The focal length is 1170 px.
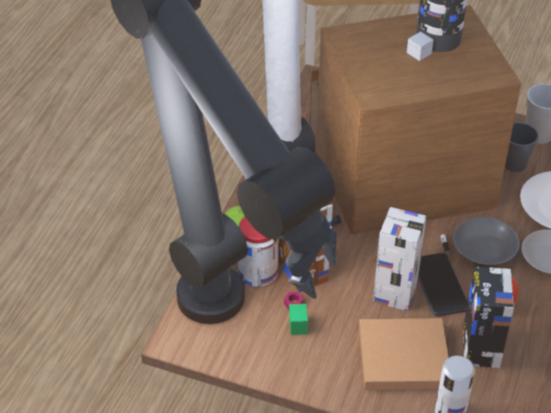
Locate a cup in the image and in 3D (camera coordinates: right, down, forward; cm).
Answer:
[521, 146], at (50.9, -12.4, 242.2)

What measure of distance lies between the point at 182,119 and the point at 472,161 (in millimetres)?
655

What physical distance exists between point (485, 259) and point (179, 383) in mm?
1024

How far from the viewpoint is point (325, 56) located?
230.2 cm

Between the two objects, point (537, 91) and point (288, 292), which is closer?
point (288, 292)

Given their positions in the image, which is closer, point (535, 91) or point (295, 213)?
point (295, 213)

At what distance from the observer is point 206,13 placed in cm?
414.4

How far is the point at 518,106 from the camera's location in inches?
149.42

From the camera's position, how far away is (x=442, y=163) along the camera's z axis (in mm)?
2275

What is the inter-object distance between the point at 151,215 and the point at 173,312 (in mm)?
1249

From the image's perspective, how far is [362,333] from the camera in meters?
2.14

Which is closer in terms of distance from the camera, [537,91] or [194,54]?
[194,54]

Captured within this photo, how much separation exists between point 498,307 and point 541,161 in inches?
23.94

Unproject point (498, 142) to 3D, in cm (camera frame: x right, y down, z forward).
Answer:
(43.4, -12.5, 227.4)

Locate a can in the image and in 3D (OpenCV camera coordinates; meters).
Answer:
(455,385), at (0.299, 0.299, 1.948)

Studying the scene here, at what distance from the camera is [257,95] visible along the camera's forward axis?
3.83 m

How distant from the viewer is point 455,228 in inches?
91.73

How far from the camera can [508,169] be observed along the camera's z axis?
8.166 feet

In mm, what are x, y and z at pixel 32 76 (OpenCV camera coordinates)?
(-808, -433, 3886)
